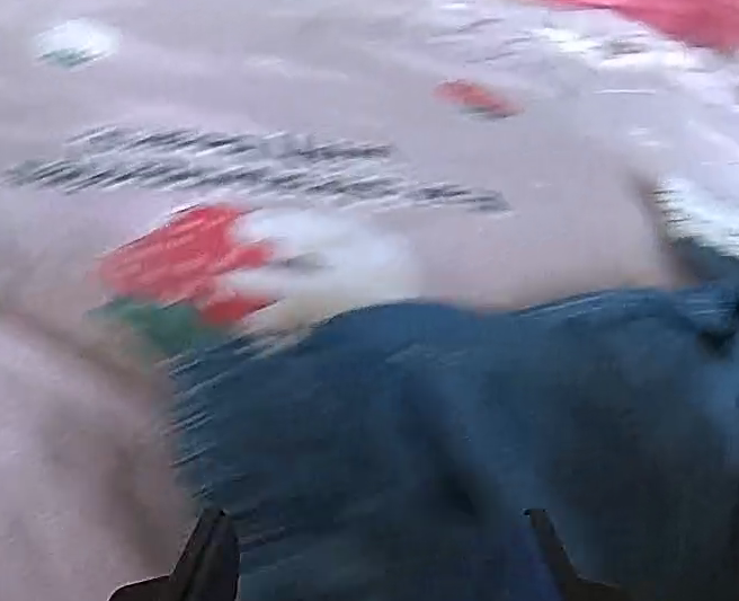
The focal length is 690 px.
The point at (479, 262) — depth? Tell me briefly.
It's about 14.2 inches away.
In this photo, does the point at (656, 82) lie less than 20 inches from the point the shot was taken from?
no
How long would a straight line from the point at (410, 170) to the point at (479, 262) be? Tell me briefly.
It comes to 3.3 inches.
